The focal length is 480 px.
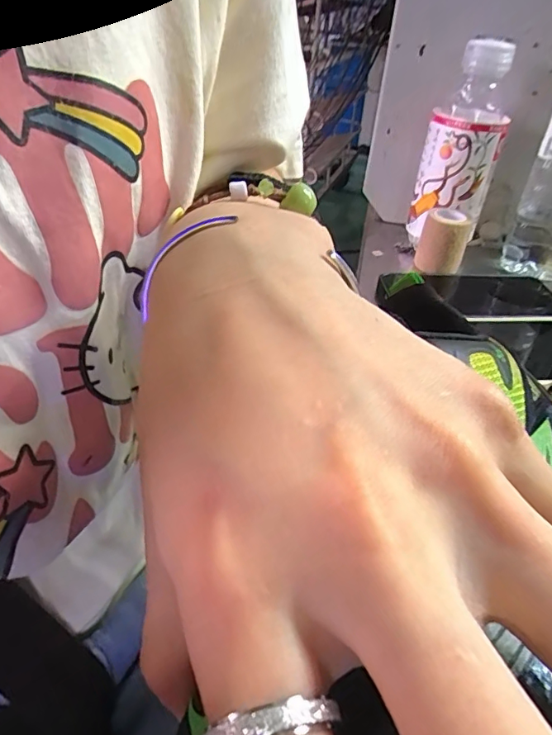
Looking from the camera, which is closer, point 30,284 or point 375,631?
point 375,631

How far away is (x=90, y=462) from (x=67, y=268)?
79 mm

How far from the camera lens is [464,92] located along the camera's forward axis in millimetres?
411

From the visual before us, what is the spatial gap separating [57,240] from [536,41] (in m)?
0.466

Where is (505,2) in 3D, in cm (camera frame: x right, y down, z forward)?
(18.8, -30.0, 39.6)

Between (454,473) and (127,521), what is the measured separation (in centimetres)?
22.2

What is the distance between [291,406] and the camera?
8.7 centimetres

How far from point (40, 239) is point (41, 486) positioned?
0.088m

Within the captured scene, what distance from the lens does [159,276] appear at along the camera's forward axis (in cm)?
12.6

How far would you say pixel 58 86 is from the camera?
134 millimetres

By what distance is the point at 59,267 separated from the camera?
0.147 metres

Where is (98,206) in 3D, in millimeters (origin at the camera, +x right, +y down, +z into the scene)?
(-55, -50, 149)

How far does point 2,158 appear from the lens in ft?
0.429

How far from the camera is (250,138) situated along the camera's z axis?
0.198 meters

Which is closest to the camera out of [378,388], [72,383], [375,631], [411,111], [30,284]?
[375,631]

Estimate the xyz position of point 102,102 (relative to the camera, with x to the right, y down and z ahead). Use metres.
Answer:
(-0.051, -0.078, 0.142)

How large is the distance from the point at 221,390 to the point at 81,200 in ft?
0.289

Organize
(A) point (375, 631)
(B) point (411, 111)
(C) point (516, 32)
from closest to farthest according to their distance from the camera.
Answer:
(A) point (375, 631) → (C) point (516, 32) → (B) point (411, 111)

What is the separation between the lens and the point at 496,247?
1.608 feet

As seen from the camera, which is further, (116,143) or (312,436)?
(116,143)

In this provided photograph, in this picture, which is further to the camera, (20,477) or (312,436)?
(20,477)

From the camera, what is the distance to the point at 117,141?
148mm

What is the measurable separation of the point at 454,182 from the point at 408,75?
0.120m
